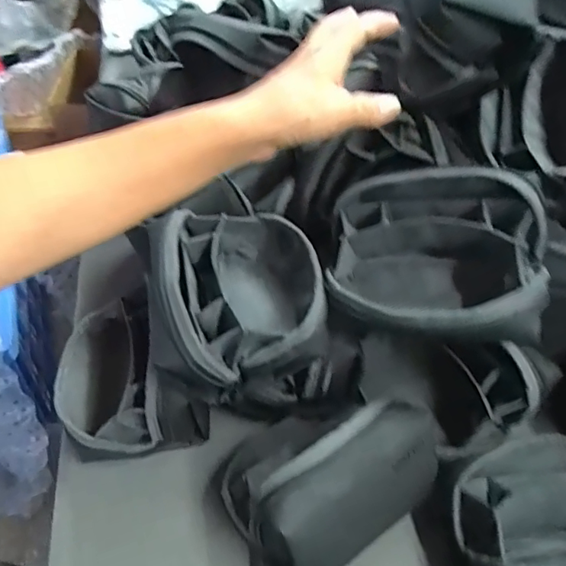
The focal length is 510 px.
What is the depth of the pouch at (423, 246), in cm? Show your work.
Edges: (324, 272), (549, 274)
Physical span ≈ 19.0 cm
Apparent span = √((549 - 324)² + (274 - 272)²) = 225 px
Distance = focal length · physical span / apparent span = 510 · 19.0 / 225 = 43.1 cm
